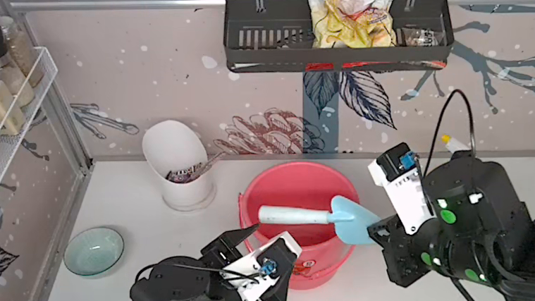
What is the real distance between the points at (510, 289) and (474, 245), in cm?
4.8
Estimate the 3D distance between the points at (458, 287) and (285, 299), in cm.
20.0
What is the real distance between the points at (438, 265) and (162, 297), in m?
0.276
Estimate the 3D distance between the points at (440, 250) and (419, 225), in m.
0.044
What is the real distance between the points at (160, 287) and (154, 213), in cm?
68.7
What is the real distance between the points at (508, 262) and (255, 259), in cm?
24.9
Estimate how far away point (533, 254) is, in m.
0.440
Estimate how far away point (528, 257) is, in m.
0.445
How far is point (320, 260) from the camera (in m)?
0.913
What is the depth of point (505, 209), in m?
0.444
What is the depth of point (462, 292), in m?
0.561
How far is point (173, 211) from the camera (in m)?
1.124
